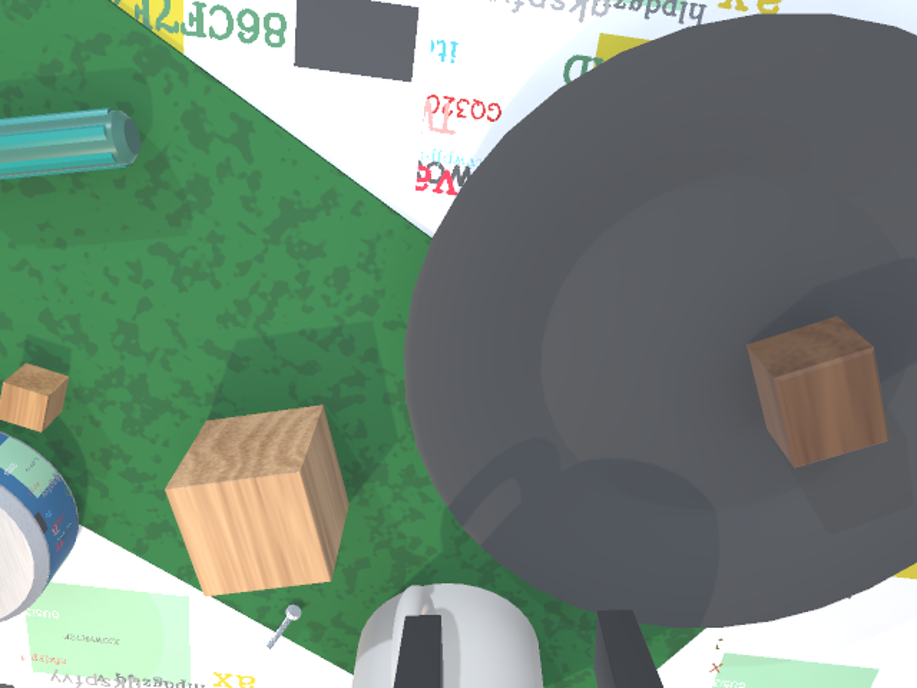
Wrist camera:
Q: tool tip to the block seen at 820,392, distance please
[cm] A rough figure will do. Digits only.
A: 18
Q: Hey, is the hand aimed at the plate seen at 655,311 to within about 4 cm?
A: nope
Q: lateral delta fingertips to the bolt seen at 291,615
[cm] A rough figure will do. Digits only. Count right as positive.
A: -9
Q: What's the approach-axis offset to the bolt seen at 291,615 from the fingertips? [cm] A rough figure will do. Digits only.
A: 17
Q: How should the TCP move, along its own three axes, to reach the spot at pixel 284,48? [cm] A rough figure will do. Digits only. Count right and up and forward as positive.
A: -7, +10, +18
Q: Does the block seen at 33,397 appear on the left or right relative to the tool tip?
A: left
